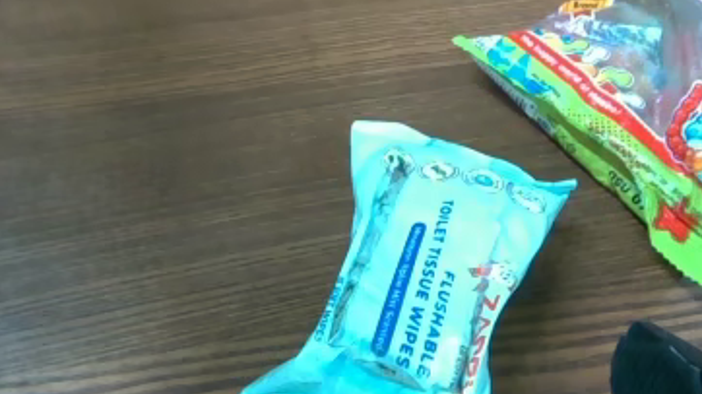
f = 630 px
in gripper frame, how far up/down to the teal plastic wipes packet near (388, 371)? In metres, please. It's 0.061 metres down in the gripper's frame.
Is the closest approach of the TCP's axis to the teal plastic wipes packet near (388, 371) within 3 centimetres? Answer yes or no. no
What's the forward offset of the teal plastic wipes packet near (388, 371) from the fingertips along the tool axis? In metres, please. 0.056 metres or so.
